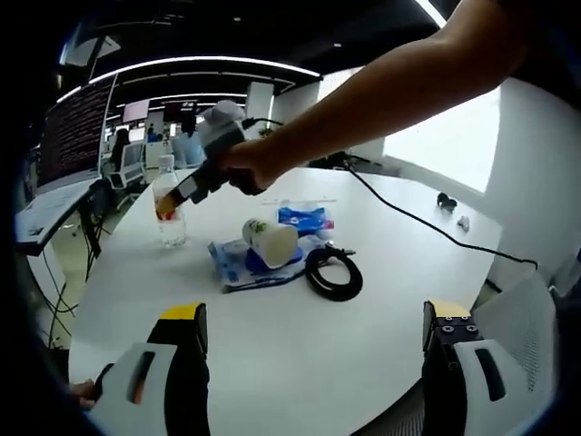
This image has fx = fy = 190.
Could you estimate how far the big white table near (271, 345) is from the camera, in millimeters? Approximately 193 mm.
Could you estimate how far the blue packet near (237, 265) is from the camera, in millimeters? Approximately 302 mm.
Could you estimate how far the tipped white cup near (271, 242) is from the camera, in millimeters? Approximately 289 mm.
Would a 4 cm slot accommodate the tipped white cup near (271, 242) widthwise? nope
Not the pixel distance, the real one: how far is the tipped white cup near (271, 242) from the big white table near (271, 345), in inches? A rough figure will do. Straight line: 6 in.
